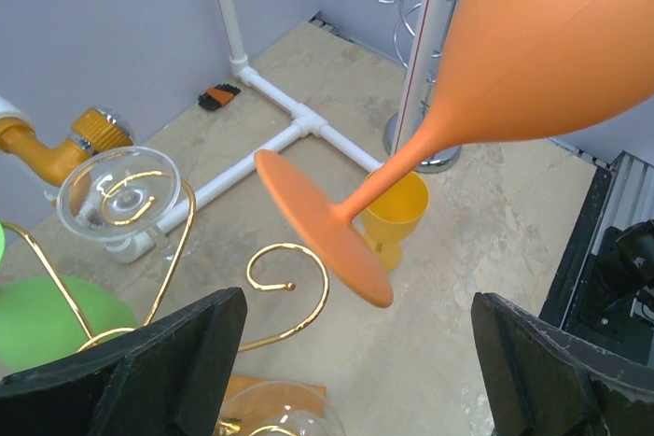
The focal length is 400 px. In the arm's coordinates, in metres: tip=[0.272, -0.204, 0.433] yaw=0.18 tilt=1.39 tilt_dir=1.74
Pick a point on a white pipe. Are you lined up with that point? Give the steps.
White pipe: pixel (430, 27)
Spot straight below the gripper: (337, 420)
Gap right in the picture ≈ 0.074 m
Gap up in the picture ≈ 0.343 m
Picture right, in the arm's axes = (cos(yaw), sin(yaw)) = (cos(0.18), sin(0.18)) = (0.984, 0.179)
Picture up, in the arm's axes = (-sin(yaw), cos(yaw)) = (-0.179, 0.984)
Move = gap right * picture right + gap up * picture up = 0.074 * (0.984, 0.179) + 0.343 * (-0.179, 0.984) = (0.011, 0.351) m
New position = tip + move = (0.272, -0.204) + (0.011, 0.351) = (0.283, 0.147) m
Distance to move = sqrt(0.011^2 + 0.351^2) = 0.351 m
Lined up (within 0.02 m)? 0.351 >= 0.02, so no
